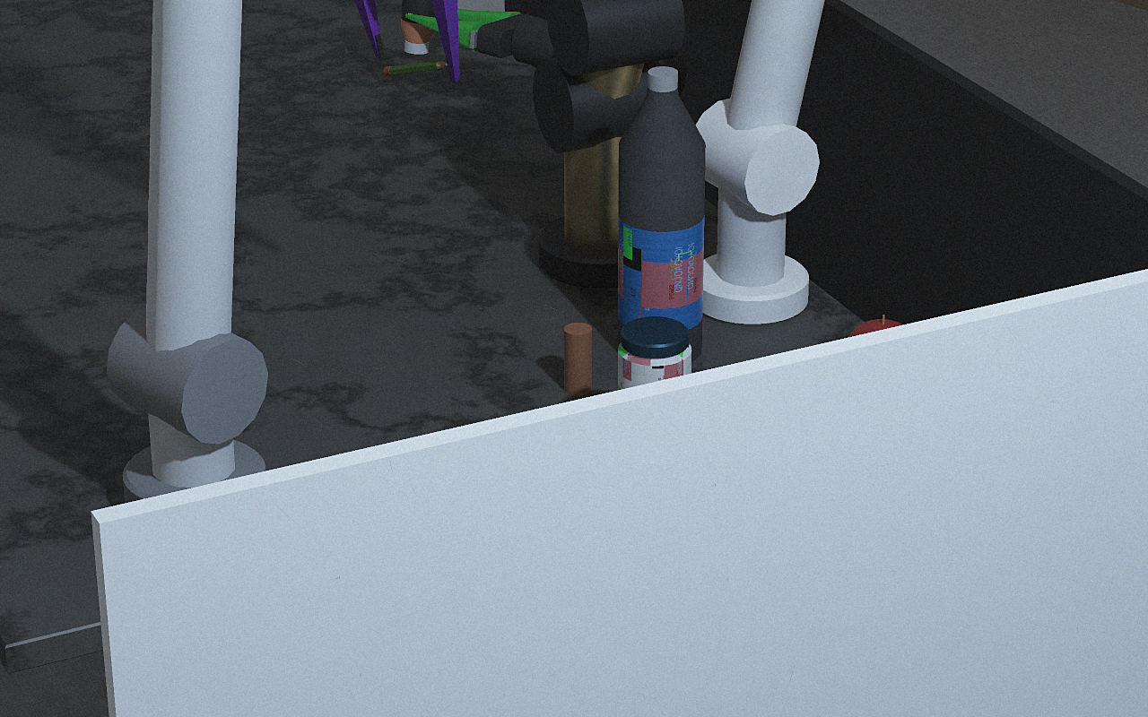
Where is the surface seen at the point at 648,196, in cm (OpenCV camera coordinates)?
(7.5, -16.3, 299.4)

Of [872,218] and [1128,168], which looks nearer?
[872,218]

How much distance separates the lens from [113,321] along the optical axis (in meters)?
3.182

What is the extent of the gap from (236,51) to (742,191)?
660 millimetres

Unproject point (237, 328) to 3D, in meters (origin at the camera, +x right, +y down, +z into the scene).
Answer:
(-0.358, -0.032, 3.165)

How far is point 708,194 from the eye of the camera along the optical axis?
159.67 inches

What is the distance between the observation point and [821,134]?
3.731m

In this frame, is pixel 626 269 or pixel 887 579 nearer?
pixel 887 579

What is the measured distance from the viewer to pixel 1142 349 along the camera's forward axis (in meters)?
2.539

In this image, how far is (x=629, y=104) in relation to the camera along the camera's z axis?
317.8cm

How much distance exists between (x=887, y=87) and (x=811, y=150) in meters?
0.477

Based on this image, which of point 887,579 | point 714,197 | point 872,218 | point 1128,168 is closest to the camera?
point 887,579

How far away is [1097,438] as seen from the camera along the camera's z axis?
2558mm

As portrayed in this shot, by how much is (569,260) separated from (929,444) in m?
0.842

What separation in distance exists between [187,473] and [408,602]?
53.7cm

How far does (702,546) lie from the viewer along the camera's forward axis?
94.98 inches

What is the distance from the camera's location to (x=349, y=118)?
368.5cm
